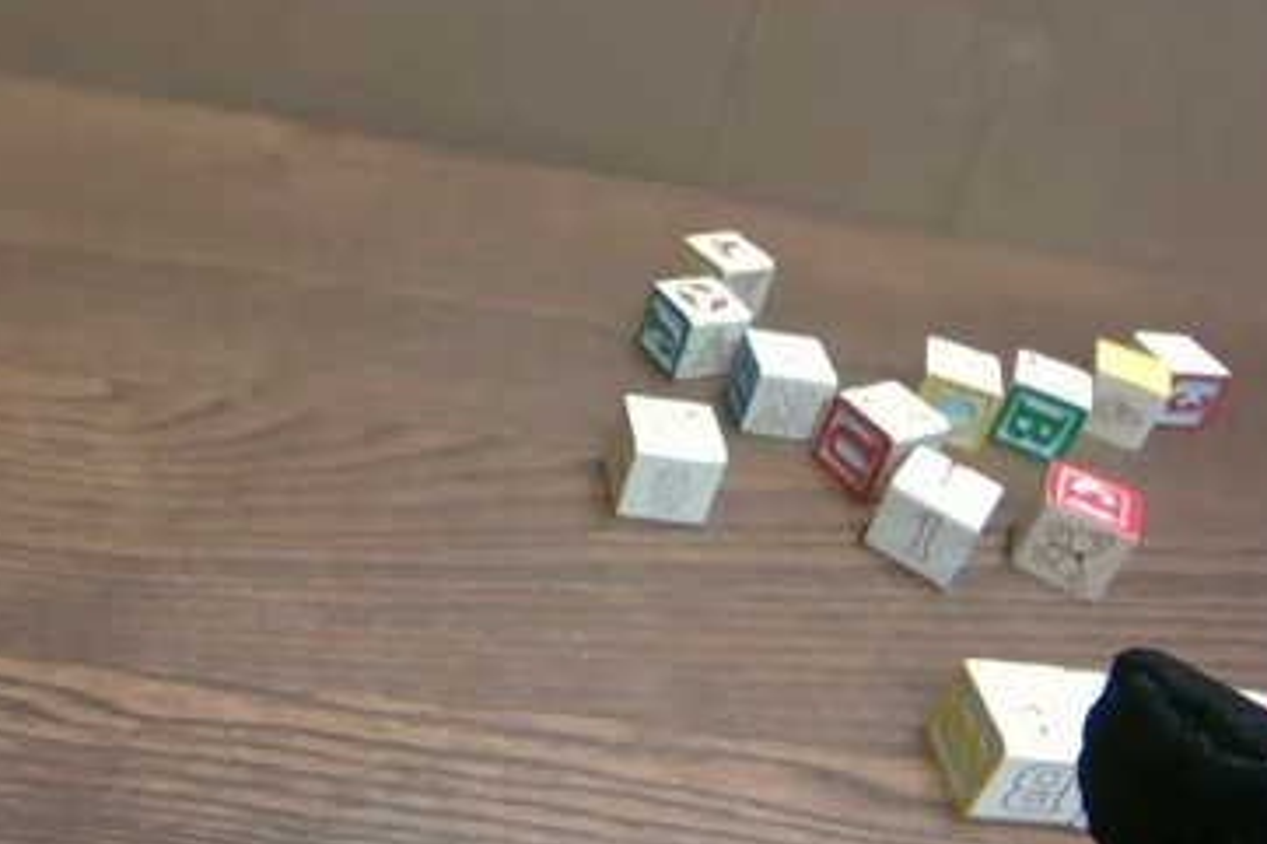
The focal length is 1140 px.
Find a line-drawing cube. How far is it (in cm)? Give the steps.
Position in the image: (782, 372)
Edge pixels: (772, 437), (789, 337)
Apparent size = sqrt((789 - 772)^2 + (437 - 337)^2) = 101 px
Actual size ≈ 3.8 cm
Distance from the camera = focal length * actual size / apparent size = 1140 * 3.8 / 101 = 42.9 cm
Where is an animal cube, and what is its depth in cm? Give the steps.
Position in the image: (666, 453)
Edge pixels: (659, 520), (674, 399)
Apparent size = sqrt((674 - 659)^2 + (520 - 399)^2) = 122 px
Actual size ≈ 4.0 cm
Distance from the camera = focal length * actual size / apparent size = 1140 * 4.0 / 122 = 37.4 cm
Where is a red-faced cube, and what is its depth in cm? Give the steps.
Position in the image: (883, 418)
Edge pixels: (835, 473), (912, 397)
Apparent size = sqrt((912 - 835)^2 + (473 - 397)^2) = 108 px
Actual size ≈ 3.9 cm
Distance from the camera = focal length * actual size / apparent size = 1140 * 3.9 / 108 = 41.2 cm
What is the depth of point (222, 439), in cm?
37.3
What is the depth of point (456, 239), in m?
0.52
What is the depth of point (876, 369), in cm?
49.1
